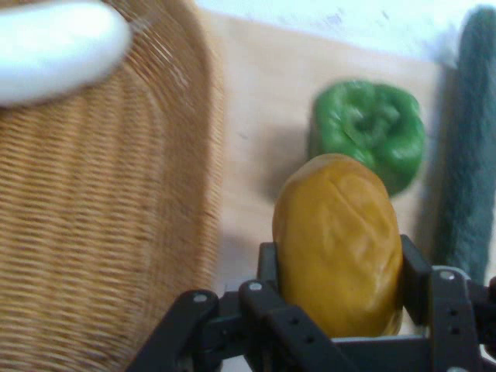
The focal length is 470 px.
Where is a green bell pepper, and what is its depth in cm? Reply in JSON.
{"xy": [372, 132], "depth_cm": 30.8}
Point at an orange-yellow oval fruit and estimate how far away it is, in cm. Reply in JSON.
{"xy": [339, 241], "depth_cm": 15.6}
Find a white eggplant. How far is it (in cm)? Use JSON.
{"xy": [54, 48], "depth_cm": 31.1}
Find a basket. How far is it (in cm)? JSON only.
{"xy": [101, 218], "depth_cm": 33.1}
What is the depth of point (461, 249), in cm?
33.1
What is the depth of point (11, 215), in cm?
32.6
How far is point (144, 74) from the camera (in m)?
0.363
